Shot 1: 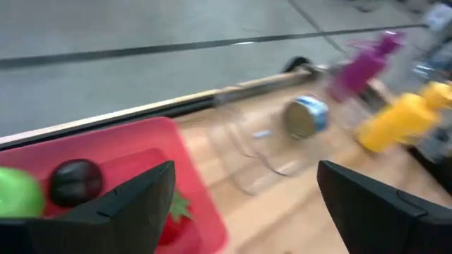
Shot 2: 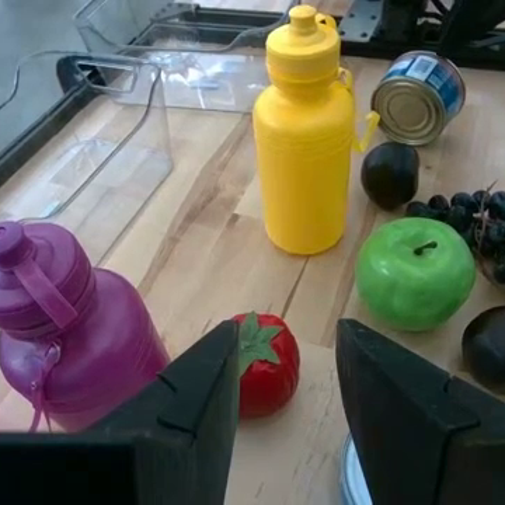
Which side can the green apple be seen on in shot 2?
Right
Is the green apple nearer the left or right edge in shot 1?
Left
